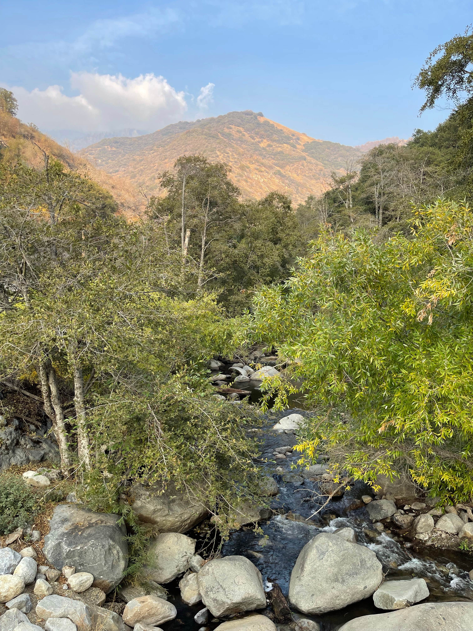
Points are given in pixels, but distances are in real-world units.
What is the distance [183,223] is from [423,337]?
81.0 ft

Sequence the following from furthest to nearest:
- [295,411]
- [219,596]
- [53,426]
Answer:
[295,411] → [53,426] → [219,596]

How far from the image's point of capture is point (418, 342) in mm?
6516

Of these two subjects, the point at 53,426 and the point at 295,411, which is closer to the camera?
the point at 53,426

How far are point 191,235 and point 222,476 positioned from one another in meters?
26.2

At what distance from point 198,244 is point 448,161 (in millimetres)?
19865

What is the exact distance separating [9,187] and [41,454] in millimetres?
6419

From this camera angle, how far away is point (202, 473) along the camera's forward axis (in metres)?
7.60

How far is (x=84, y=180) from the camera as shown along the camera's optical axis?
402 inches

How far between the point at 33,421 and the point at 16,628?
5.48 m

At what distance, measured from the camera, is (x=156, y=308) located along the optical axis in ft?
28.7

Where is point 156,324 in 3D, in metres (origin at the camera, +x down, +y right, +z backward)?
(0.21, -1.76, -8.61)

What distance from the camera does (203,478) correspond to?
314 inches

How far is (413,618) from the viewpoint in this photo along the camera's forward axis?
578 cm

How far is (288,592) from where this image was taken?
7.30 meters

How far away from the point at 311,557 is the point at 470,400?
408cm

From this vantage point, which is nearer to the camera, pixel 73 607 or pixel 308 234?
pixel 73 607

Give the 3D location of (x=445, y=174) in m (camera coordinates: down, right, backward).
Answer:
(-8.87, 13.09, -24.70)

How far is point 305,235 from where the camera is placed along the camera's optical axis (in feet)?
138

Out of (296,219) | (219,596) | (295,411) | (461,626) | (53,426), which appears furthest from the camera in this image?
(296,219)

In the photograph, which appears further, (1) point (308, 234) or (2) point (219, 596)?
(1) point (308, 234)

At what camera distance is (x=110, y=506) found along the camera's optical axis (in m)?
7.61

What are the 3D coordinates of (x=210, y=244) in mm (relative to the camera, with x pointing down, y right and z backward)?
(-5646, -2048, -31344)
